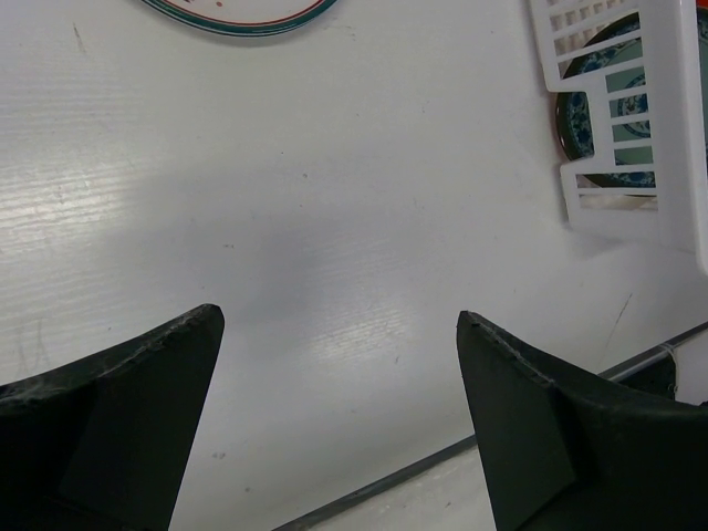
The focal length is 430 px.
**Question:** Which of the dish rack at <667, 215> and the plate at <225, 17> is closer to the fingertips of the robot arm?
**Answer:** the plate

